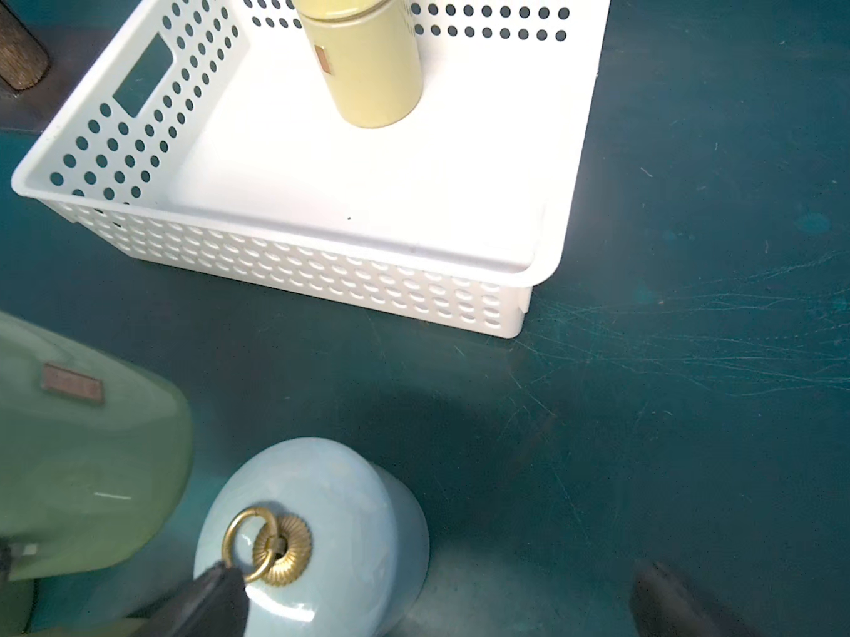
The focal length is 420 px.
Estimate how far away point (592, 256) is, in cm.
28.8
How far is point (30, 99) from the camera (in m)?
0.429
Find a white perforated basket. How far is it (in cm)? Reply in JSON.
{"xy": [412, 217], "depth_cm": 31.9}
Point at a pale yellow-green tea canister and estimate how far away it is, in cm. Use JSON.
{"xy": [358, 32], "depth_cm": 28.4}
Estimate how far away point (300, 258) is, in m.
0.254
